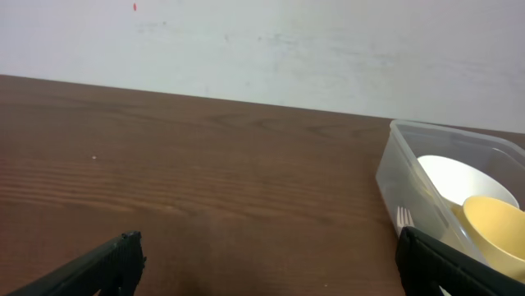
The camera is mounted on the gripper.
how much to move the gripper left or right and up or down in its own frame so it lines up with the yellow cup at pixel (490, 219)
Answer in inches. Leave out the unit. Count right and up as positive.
[9.0, -4.3]
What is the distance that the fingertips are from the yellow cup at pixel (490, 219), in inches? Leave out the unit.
11.3
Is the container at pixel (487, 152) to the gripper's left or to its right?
right
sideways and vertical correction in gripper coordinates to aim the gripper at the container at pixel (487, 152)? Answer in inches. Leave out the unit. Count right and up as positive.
[13.1, -4.2]
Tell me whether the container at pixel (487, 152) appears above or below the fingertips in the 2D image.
above
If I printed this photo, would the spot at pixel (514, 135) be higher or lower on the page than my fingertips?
higher
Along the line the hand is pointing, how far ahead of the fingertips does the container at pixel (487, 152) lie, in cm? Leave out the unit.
28.1
